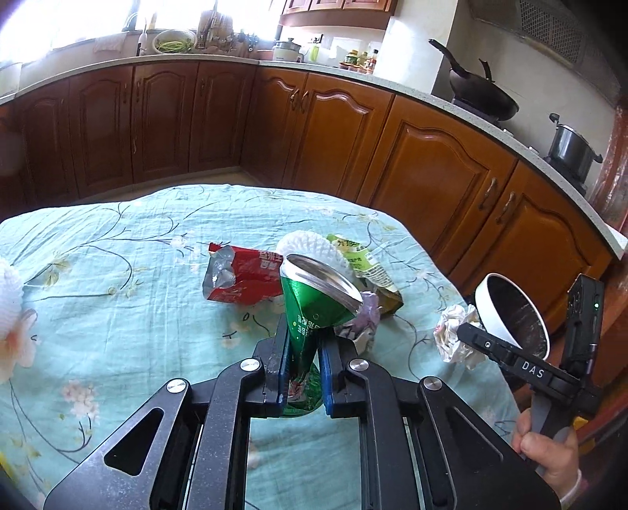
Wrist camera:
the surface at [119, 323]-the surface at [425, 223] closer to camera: the surface at [119, 323]
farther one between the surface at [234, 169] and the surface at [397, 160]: the surface at [234, 169]
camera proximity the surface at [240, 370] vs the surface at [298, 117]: the surface at [240, 370]
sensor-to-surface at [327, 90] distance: 33 in
